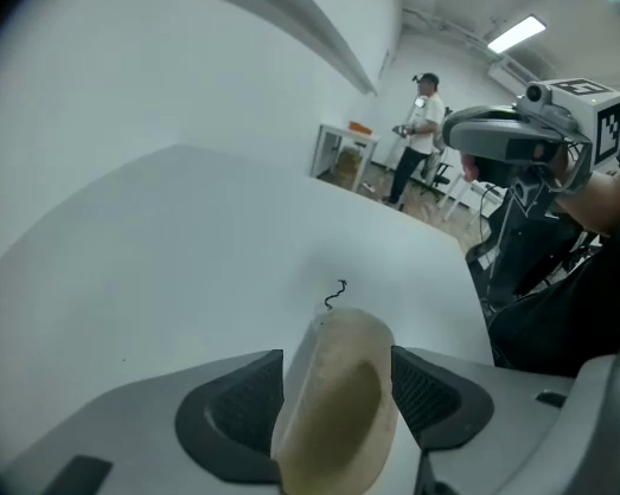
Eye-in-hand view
### Estimate depth: point x=429, y=257. Report lengths in cm.
31.1 cm

### What's the camera depth reading for point x=216, y=212? Report lengths in cm.
31.1 cm

### What's the distance to point x=407, y=119 from the camera position? Report lengths in cm.
282.9 cm

### Roughly how much farther back than point x=211, y=339 is point x=272, y=115? Report lengths in cm.
84.1 cm

